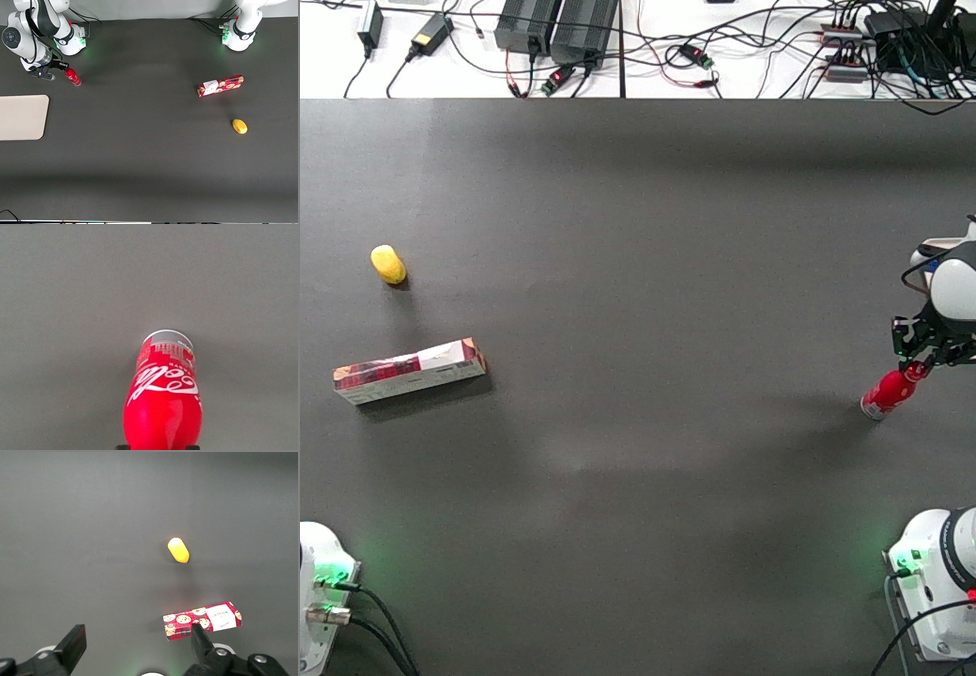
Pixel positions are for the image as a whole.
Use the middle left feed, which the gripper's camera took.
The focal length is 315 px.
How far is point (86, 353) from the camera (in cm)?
29.6
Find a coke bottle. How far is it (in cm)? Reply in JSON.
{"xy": [162, 411], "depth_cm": 17.3}
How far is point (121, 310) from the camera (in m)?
0.282
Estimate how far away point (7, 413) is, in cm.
31.8
